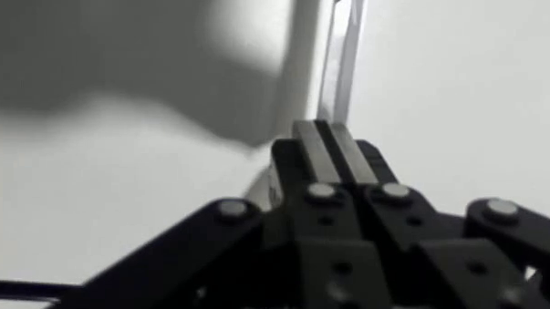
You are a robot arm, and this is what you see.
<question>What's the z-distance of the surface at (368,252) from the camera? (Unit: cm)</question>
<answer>10.4 centimetres</answer>
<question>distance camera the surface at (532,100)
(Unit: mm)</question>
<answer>234 millimetres</answer>
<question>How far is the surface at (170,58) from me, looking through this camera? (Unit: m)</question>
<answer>0.147 metres</answer>
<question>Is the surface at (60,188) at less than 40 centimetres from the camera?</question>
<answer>yes</answer>
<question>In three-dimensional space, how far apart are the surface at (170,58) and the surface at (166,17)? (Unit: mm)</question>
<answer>11 millimetres</answer>
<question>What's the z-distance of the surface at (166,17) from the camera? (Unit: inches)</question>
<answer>5.5 inches</answer>
